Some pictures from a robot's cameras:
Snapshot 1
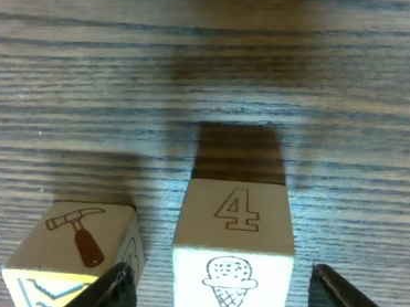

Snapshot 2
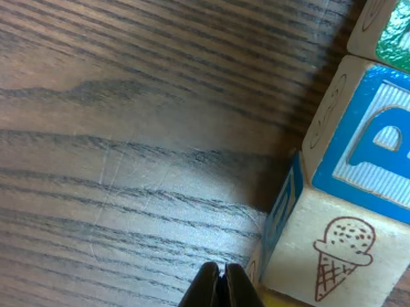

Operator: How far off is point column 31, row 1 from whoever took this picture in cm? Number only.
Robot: 11.0
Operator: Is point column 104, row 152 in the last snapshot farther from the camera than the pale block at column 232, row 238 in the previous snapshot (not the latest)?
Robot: yep
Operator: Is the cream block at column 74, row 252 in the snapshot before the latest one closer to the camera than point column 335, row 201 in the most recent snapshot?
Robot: nope
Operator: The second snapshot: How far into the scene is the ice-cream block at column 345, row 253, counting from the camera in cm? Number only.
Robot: 8.5
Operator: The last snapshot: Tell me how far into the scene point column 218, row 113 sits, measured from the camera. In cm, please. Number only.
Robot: 11.0
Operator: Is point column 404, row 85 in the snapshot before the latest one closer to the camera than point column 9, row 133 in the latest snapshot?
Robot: yep
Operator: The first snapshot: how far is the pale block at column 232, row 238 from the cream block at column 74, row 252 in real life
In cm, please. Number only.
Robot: 4.7
